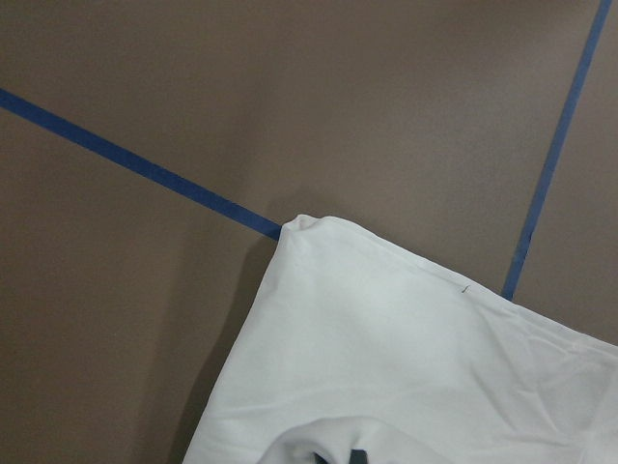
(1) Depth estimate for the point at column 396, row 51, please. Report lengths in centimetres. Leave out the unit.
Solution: 32.1
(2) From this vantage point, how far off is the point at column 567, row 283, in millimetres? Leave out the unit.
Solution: 338
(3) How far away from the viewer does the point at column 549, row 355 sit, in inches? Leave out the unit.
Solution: 12.8
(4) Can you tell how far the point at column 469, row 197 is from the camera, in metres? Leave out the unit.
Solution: 0.324
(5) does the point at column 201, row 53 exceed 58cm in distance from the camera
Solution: no
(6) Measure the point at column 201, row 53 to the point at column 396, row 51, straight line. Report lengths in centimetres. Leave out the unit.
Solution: 13.6
